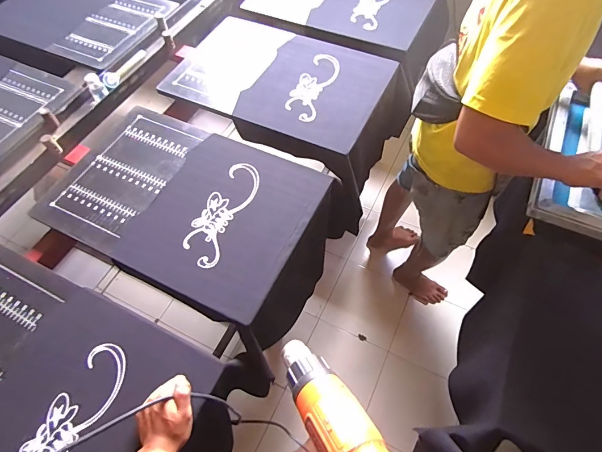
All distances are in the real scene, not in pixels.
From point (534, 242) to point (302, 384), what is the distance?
2.283 feet

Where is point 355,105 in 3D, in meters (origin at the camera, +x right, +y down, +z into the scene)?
(0.152, -0.338, 1.053)

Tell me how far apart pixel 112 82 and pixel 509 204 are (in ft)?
4.207

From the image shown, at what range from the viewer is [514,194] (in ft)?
3.812

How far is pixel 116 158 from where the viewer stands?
3.269ft

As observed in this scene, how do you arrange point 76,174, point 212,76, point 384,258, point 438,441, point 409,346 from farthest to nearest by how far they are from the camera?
1. point 384,258
2. point 409,346
3. point 212,76
4. point 76,174
5. point 438,441

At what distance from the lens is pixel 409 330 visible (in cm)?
165.9

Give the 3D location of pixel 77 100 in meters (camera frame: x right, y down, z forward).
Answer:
(-0.638, -0.357, 1.072)

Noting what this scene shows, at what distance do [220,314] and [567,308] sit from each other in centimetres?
72.3

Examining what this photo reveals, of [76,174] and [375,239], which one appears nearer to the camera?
[76,174]

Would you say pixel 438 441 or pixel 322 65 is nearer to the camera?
pixel 438 441

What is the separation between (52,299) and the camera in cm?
76.5

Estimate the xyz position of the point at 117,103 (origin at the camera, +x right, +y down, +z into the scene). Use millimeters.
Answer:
(-543, -361, 1109)

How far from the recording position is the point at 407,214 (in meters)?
1.866

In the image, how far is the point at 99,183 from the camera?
36.98 inches

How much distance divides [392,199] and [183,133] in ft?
3.069

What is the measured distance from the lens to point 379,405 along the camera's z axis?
1.482m

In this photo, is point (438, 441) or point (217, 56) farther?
point (217, 56)

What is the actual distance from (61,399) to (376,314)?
1.295 metres

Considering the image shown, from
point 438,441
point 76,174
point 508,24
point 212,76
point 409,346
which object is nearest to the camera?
point 508,24

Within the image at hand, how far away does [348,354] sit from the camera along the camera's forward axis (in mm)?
1591

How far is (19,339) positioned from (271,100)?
0.806 metres

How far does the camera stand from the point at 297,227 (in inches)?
32.73
